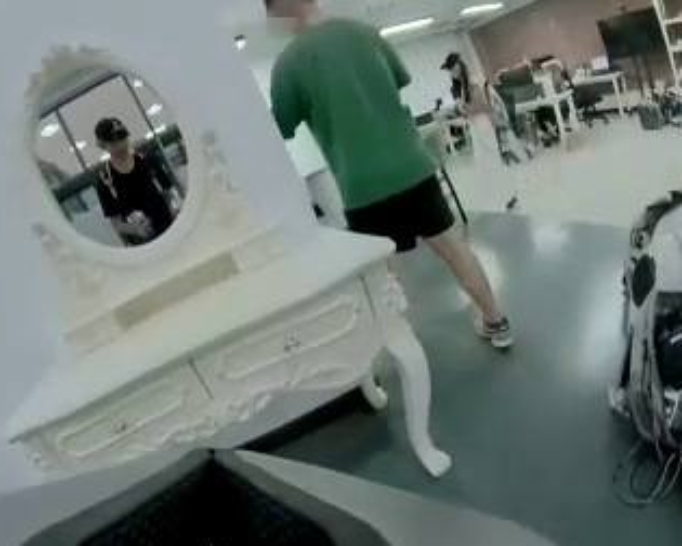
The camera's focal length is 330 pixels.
Q1. In terms of distance from the camera, does the dressing table @ (215, 339) exceed the point at (353, 373)? Answer yes or no.
A1. No.

Q2. How far into the scene is the point at (258, 204), counting from the camera? No need to be exact.
A2. 38 inches.

Q3. Please tell me whether the point at (265, 326) or the point at (133, 252) is farther from the camera.
A3. The point at (133, 252).

Q4. Identify the one closer to the camera: the point at (198, 198) or the point at (237, 399).
A4. The point at (237, 399).

Q5. Looking at this photo, what's the depth of the point at (115, 44)? No need to be exact.
A5. 27 inches.

Q6. What is the true 3D distance from the point at (198, 198) to the point at (133, 252)? No need to be exact.
A6. 10 inches.

Q7. Could you work out the distance between the point at (115, 44) and the dressing table @ (215, 339)? No need to be exact.
A7. 35 inches.

